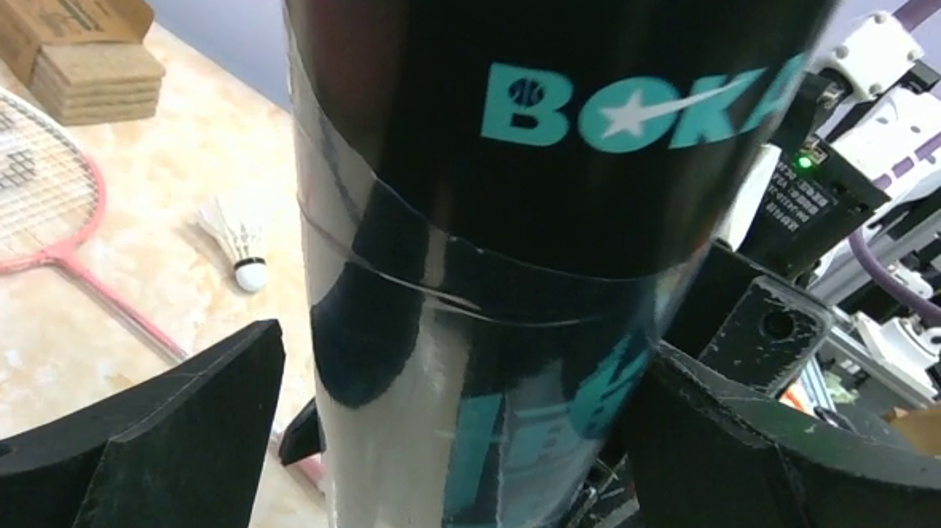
<question>Suppose the black shuttlecock tube were placed in the white feather shuttlecock's spot. Would it appear smaller in the camera image than it does now?</question>
<answer>yes</answer>
<question>Viewed in portrait after a clockwise quarter-turn, does the white feather shuttlecock lie toward the bottom or top?</question>
<answer>top</answer>
<question>Suppose both were swapped for identical balls at the same spots. Which ball would appear larger, the white feather shuttlecock or the black shuttlecock tube?</question>
<answer>the black shuttlecock tube</answer>
<question>Sweeping a sheet leftward across the whole view, which ends up covered last: the white feather shuttlecock or the black shuttlecock tube?</question>
<answer>the white feather shuttlecock</answer>
